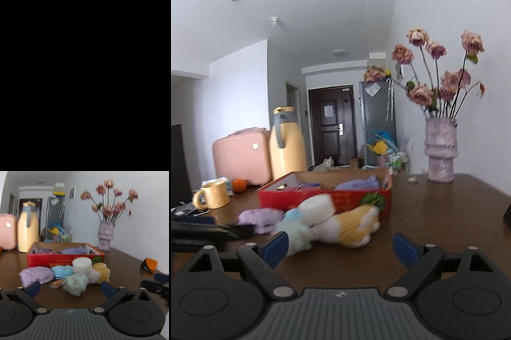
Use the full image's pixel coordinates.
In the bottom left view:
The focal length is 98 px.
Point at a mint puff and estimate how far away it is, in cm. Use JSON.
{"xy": [76, 283], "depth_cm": 23.5}
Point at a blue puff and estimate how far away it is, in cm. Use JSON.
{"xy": [62, 270], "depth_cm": 31.9}
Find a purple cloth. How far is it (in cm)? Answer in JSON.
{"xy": [72, 250], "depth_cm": 54.5}
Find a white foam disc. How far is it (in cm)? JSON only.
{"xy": [82, 265], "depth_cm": 28.8}
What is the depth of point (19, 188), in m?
3.185
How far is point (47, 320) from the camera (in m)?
0.047
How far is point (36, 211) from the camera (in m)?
4.157
